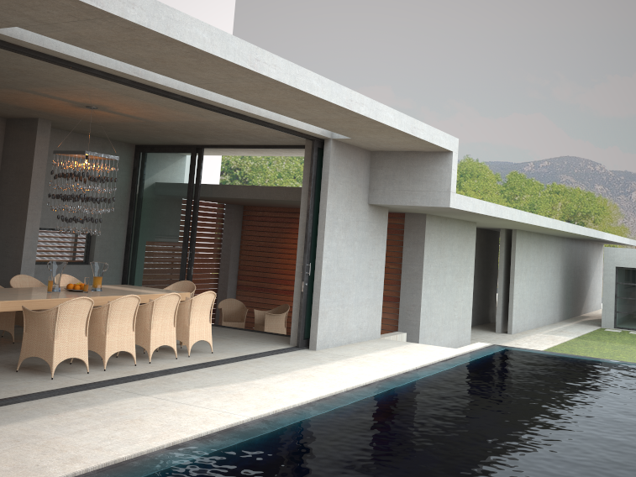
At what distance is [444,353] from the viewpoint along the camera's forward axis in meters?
12.2

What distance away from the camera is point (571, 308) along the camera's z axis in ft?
93.9

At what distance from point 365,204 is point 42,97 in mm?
5462

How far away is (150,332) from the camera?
31.1 ft

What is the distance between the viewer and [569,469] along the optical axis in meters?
6.12

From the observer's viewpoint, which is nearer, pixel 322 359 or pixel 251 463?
pixel 251 463

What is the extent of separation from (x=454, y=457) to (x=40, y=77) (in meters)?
5.91

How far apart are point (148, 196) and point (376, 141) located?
5.14 m

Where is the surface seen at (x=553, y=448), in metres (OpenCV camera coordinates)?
(2.10, 1.86, 6.76)

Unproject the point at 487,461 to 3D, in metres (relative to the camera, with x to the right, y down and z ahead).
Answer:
(1.39, 1.81, 6.21)

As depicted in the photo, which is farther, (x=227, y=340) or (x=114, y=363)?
(x=227, y=340)

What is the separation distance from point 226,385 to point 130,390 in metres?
1.07

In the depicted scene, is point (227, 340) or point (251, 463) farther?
point (227, 340)

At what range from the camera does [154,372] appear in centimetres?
889

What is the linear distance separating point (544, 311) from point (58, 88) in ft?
63.6

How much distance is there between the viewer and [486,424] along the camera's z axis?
751cm

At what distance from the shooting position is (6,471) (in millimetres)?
5296

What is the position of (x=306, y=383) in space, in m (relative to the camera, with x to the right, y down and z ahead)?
(-0.13, 1.69, 8.97)

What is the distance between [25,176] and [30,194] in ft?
1.00

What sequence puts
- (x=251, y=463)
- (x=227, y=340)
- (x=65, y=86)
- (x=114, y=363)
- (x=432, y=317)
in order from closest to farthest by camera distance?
(x=251, y=463) < (x=65, y=86) < (x=114, y=363) < (x=227, y=340) < (x=432, y=317)

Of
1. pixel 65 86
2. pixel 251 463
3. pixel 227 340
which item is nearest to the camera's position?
pixel 251 463

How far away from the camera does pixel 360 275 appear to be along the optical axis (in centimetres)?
1270

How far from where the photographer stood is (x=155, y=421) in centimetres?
684
